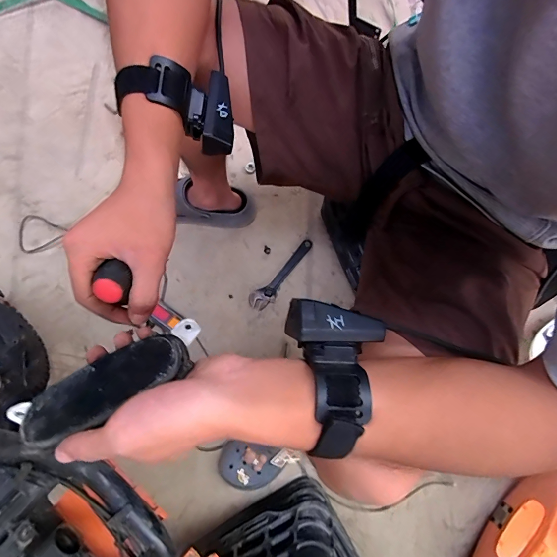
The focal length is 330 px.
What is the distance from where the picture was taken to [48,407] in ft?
0.80

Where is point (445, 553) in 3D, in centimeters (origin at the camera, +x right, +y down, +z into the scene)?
(31.9, 52.5, 63.4)

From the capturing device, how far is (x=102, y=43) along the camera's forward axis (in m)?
0.85

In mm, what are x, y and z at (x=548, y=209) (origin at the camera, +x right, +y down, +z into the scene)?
(226, -58, 278)

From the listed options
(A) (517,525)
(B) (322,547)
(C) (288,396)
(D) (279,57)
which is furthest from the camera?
(A) (517,525)

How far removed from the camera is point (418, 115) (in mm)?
366

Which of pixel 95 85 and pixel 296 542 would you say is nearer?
pixel 296 542

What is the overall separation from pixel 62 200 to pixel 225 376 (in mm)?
754

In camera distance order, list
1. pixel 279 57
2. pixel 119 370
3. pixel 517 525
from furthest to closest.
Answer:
pixel 517 525 → pixel 279 57 → pixel 119 370

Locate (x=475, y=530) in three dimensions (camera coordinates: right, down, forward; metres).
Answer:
(0.376, 0.481, 0.635)

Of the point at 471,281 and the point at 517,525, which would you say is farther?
the point at 517,525

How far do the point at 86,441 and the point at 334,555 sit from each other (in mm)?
458

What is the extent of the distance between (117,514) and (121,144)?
746mm

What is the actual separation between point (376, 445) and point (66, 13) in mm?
1195

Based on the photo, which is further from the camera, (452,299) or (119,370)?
(452,299)

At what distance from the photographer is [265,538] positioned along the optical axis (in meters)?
0.53

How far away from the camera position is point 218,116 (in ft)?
0.99

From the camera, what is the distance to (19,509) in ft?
1.27

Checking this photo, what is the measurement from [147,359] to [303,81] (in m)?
0.32

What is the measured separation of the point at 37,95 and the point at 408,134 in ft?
2.99

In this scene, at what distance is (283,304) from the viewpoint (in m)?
0.73

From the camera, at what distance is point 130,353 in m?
0.25

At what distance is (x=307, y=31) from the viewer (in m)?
0.35
